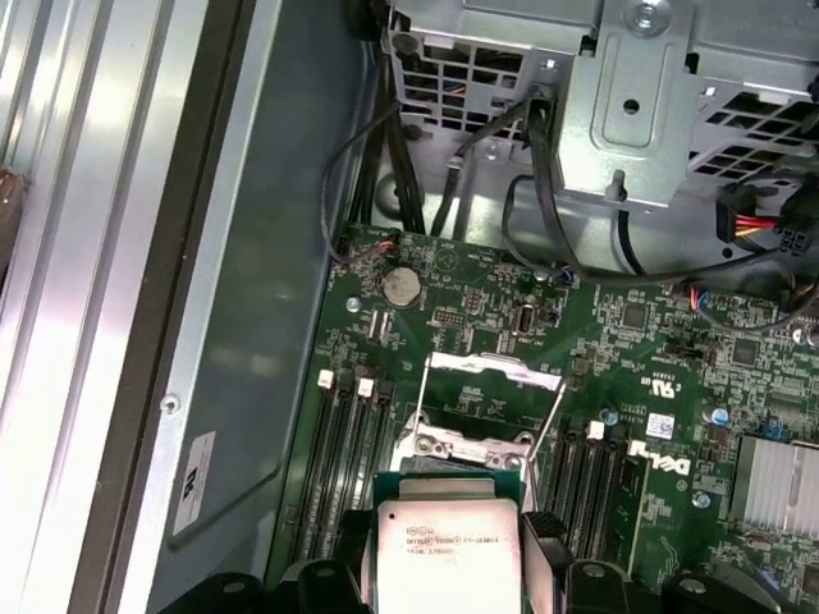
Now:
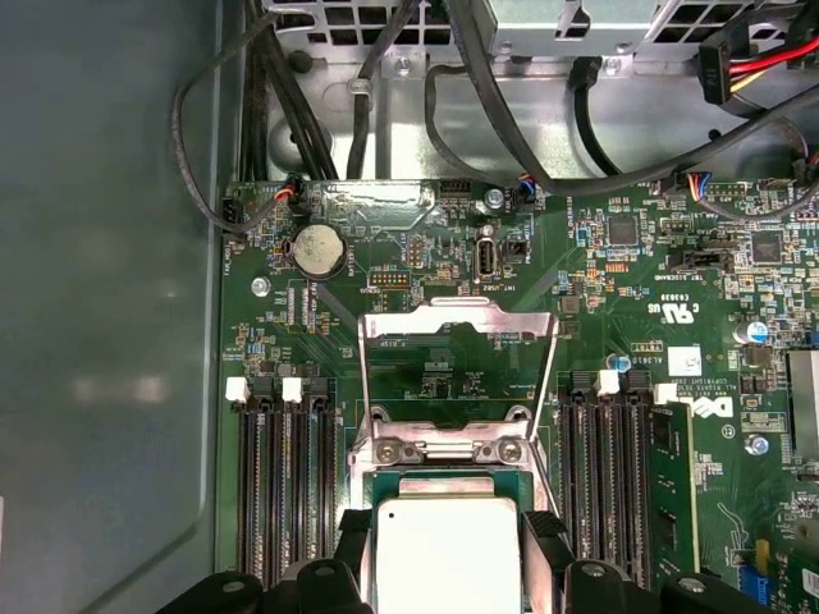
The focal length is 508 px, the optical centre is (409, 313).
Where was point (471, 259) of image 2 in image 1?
[514, 315]
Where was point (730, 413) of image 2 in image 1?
[686, 472]
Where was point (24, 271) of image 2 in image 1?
[244, 301]
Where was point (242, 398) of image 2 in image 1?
[328, 386]
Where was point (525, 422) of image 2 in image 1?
[528, 446]
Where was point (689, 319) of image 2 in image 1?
[671, 394]
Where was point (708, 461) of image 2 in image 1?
[661, 504]
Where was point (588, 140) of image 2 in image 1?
[623, 242]
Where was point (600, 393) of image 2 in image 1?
[589, 437]
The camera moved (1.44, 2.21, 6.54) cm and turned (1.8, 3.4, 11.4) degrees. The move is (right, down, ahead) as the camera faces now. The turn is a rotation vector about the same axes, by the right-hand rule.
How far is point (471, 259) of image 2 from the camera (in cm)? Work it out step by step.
In image 1: (514, 315)
Lens distortion: small
With the camera's turn undone = (514, 315) rotated by (-1.8, -3.4, -11.4) degrees = (483, 313)
Disparity in y = 313 − 259 = 54 px
Pixels from centre = 313 − 313 = 0 px
Depth = (focal length × move down − pixels from centre × move ahead) ÷ disparity = (508 × 2.21 − 0 × 6.54) ÷ 54 = (1122.68 − 0) ÷ 54 = 1122.68 ÷ 54 = 20.8 cm
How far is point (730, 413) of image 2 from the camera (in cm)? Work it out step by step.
In image 1: (686, 472)
Lens distortion: small
With the camera's turn undone = (686, 472) rotated by (-1.8, -3.4, -11.4) degrees = (677, 430)
Disparity in x = 677 − 730 = -53 px
Pixels from centre = 677 − 409 = 268 px
Depth = (focal length × move right − pixels from centre × move ahead) ÷ disparity = (508 × 1.44 − 268 × 6.54) ÷ (-53) = (731.52 − 1752.72) ÷ (-53) = -1021.2 ÷ (-53) = 19.3 cm
